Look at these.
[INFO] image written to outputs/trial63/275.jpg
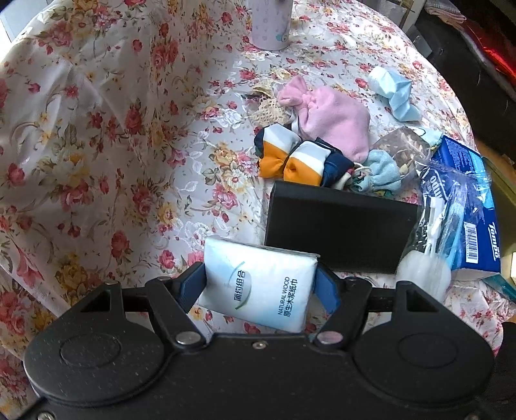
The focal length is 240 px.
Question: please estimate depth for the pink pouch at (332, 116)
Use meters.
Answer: 0.212 m

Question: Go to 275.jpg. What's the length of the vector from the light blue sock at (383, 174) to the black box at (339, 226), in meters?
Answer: 0.080 m

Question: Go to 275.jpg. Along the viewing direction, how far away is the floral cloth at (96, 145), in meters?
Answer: 0.146 m

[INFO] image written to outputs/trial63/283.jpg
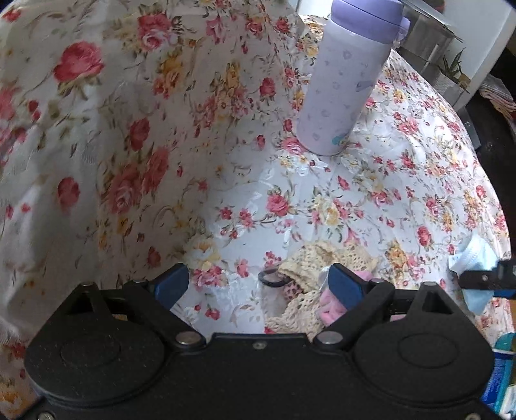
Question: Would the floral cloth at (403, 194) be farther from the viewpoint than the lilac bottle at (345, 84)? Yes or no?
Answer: Yes

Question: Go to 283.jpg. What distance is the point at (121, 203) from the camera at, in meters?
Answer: 0.119 m

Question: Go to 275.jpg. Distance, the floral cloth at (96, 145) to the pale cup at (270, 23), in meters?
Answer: 0.303 m

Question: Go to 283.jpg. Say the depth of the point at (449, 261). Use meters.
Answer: 0.213 m

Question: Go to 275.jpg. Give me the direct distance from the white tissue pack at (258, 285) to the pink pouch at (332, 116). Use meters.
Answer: 0.171 m

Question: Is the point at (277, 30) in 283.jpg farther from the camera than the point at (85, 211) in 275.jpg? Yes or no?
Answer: Yes

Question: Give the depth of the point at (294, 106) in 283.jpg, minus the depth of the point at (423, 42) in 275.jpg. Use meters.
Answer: -0.398 m

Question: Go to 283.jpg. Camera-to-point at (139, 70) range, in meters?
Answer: 0.100 m

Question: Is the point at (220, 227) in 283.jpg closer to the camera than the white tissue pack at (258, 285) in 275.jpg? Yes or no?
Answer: No

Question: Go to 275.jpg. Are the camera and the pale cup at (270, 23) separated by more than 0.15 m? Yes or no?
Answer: Yes

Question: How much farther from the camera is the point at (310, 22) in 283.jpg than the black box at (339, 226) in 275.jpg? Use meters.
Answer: 0.196 m

